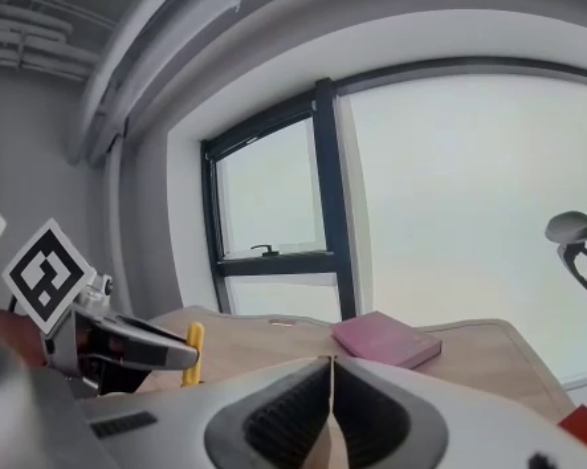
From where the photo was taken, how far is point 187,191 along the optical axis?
126.3 cm

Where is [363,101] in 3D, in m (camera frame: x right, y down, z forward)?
(0.325, -0.683, 0.885)

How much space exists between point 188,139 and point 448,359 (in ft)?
5.567

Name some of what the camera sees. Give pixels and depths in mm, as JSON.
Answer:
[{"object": "screwdriver", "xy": [195, 334], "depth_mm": 196}]

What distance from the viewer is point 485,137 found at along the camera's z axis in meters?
0.596

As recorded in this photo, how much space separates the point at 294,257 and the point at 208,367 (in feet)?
2.256

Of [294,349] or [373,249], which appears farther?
[373,249]

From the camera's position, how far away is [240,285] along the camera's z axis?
4.314ft

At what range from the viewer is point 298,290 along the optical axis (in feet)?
3.533

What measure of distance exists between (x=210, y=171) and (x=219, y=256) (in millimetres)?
581

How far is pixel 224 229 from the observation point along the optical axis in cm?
137.5

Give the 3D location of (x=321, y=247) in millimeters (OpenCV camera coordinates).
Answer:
(141, 63, 1011)

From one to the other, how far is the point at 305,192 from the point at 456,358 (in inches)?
37.59

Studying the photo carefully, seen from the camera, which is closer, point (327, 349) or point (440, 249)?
point (327, 349)

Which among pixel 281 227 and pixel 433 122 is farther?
pixel 281 227

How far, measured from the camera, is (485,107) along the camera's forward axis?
0.581m

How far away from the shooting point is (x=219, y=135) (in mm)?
1327

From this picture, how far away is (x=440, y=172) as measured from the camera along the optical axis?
71.5 cm
